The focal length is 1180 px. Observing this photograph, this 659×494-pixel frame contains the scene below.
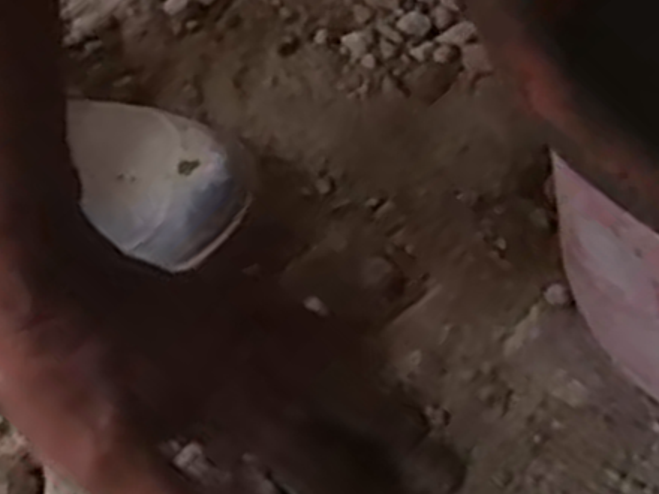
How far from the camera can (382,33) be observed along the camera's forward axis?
0.609 meters

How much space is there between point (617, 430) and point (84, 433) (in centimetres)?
21.8

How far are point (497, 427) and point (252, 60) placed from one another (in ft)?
0.759

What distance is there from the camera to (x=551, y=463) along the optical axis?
1.558 ft

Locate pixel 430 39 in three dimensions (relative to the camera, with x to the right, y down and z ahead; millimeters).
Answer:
(53, -109, 614)

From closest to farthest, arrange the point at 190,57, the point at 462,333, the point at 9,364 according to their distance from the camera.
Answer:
the point at 9,364 → the point at 462,333 → the point at 190,57

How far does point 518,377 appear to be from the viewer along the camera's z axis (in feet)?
1.613

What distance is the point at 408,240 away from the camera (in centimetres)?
53.4

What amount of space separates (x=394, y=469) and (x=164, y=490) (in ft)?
0.365

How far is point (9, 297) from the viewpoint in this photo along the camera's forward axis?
36.7 centimetres

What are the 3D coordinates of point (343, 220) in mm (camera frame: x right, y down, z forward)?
(7, -12, 536)

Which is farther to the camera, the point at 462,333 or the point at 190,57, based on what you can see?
the point at 190,57

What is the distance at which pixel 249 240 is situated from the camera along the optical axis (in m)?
0.531

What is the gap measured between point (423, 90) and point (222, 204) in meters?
0.149

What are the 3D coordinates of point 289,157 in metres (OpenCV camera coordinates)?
(-0.018, -0.043, 0.565)

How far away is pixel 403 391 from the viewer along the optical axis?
49.2 centimetres

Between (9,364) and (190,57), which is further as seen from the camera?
(190,57)

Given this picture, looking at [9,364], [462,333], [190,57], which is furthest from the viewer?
[190,57]

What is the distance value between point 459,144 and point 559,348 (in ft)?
0.404

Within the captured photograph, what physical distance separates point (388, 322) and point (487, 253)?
0.055 metres

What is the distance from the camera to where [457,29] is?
0.613 metres

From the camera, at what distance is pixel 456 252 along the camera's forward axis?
1.737 feet
